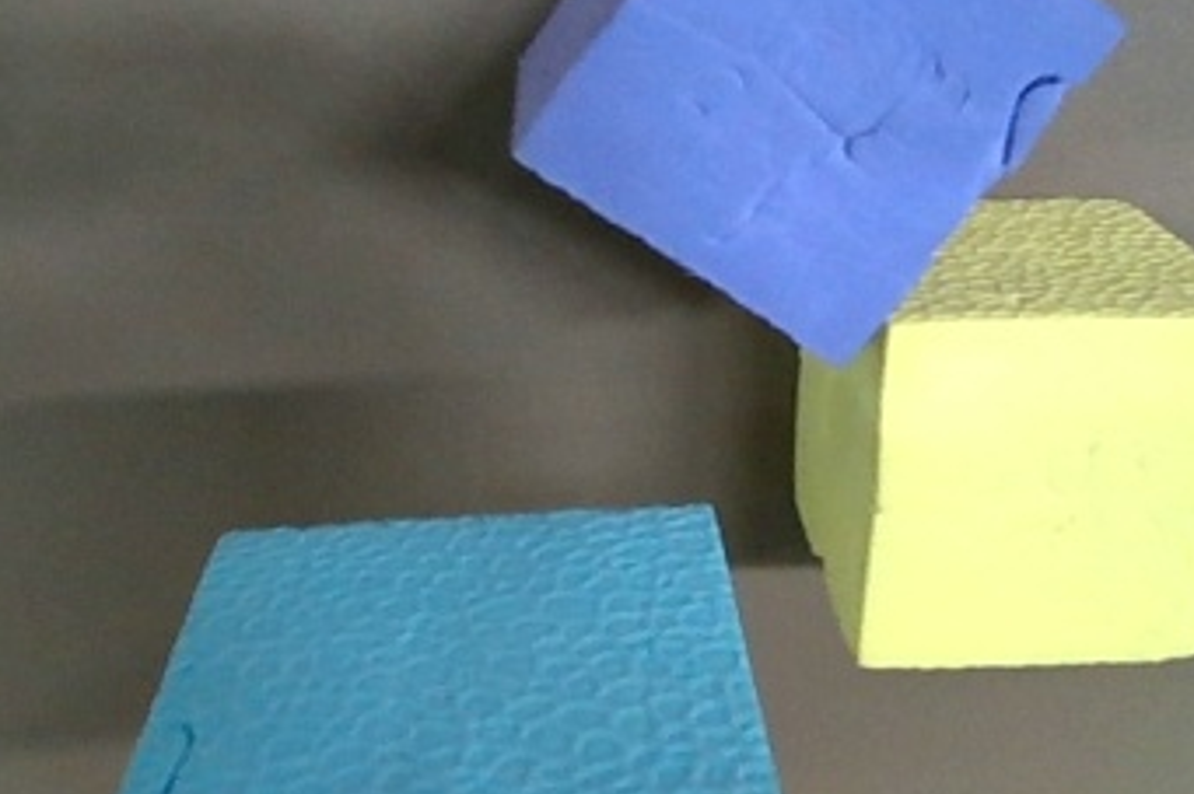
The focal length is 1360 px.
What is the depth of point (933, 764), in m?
0.30
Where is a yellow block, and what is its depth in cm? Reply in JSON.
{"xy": [1020, 466], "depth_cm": 20.6}
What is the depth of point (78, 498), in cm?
26.9
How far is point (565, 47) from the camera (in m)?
0.20
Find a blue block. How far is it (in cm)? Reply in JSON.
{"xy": [803, 54], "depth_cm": 17.9}
